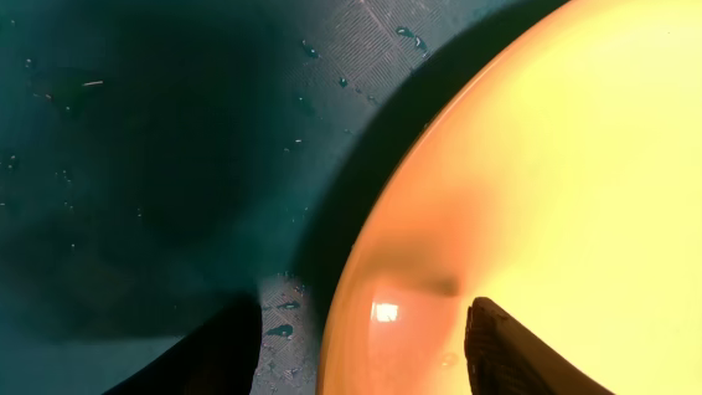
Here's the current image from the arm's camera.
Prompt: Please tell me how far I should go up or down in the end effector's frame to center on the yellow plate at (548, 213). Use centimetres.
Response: 1.7 cm up.

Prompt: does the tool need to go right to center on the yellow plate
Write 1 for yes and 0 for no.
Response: 1

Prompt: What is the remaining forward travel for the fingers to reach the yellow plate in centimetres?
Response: 1.8 cm.

